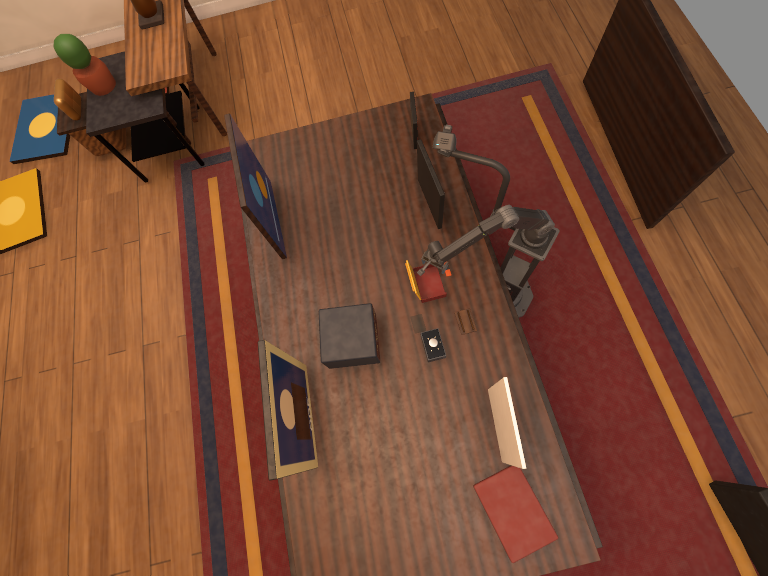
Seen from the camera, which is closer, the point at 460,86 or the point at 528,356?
the point at 528,356

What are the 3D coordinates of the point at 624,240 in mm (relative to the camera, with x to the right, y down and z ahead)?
(1689, -334, 2953)

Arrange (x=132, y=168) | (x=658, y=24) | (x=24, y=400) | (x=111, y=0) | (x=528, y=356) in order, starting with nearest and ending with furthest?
(x=528, y=356), (x=658, y=24), (x=24, y=400), (x=132, y=168), (x=111, y=0)

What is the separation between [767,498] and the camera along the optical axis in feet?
6.68

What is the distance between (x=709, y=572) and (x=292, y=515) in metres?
2.27

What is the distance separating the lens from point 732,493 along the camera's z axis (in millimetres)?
2238

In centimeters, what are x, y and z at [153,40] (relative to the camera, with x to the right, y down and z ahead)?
(-166.6, -178.9, 303.9)

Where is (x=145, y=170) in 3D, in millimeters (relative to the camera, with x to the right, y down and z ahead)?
(-2032, -1001, 3582)

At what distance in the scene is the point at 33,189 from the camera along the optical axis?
356.7cm

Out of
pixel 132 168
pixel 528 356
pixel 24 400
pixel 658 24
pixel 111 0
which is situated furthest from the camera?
pixel 111 0

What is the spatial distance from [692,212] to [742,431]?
58.40 inches

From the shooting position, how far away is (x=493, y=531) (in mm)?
1783

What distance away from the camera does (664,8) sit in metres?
3.66

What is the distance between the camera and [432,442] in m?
1.92

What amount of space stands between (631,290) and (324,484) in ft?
7.62

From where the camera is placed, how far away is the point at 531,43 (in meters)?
3.66

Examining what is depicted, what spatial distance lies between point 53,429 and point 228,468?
1.31m

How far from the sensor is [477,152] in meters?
3.31

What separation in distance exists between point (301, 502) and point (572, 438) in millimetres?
1665

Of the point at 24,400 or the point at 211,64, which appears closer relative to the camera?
the point at 24,400

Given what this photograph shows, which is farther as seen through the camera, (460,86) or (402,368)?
(460,86)

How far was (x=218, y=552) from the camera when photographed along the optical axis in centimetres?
252.7

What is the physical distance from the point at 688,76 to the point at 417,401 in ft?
7.78
